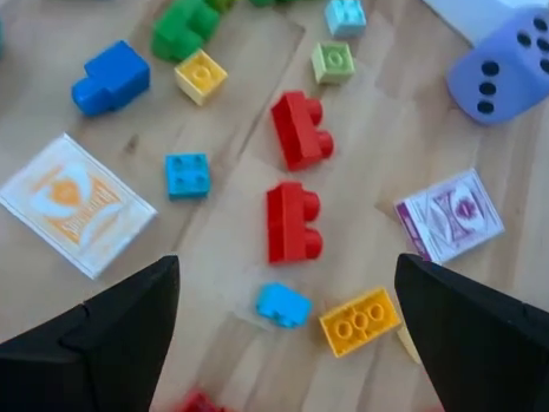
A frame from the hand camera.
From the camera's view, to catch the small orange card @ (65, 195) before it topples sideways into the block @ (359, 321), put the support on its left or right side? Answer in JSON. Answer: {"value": "right"}
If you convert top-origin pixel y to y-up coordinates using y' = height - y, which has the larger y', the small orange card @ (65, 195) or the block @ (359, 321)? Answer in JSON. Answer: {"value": "the small orange card"}
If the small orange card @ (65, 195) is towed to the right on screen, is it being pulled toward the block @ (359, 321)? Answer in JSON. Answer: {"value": "yes"}
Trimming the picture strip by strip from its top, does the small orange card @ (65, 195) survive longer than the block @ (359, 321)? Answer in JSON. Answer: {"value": "no"}
